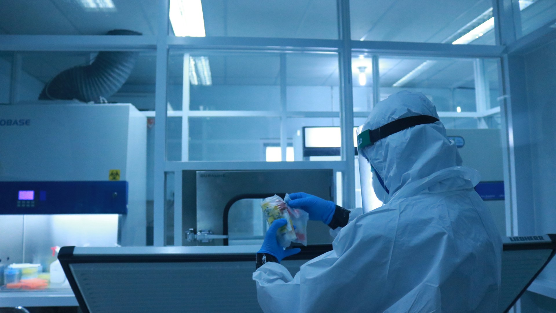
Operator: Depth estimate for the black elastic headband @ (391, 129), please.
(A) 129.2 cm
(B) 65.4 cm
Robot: A
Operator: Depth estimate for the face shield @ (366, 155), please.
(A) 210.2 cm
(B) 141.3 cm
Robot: B
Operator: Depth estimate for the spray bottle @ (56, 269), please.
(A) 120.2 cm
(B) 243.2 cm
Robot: B
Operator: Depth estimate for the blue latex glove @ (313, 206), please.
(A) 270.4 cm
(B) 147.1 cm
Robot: B
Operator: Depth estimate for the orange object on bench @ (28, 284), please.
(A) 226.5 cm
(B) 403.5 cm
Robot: A
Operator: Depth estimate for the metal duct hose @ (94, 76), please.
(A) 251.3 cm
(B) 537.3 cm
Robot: A
